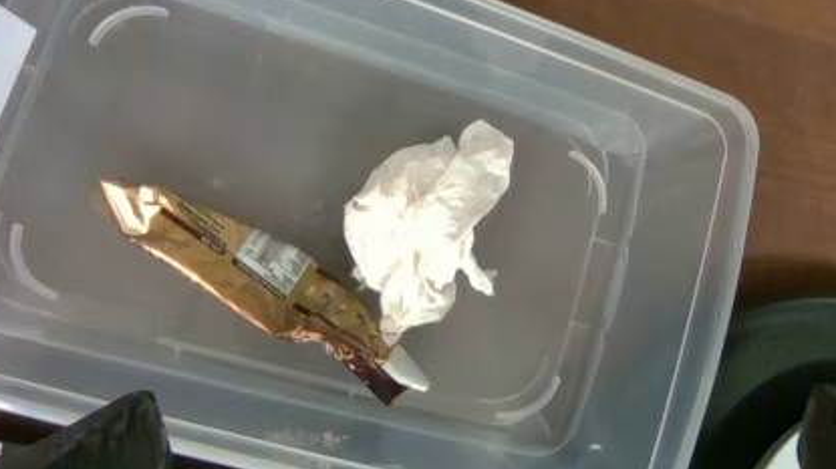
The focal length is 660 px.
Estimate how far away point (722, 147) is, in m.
0.280
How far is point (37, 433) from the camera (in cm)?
29.7
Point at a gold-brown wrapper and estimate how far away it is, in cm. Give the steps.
Position in the image: (256, 272)
Opposite edges: (121, 183), (387, 361)
Size in the image = √((387 − 121)² + (361 − 183)²) = 320 px
Real size ≈ 14.0 cm
Depth = focal length × real size / size in the image = 660 × 14.0 / 320 = 28.9 cm
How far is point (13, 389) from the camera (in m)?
0.211
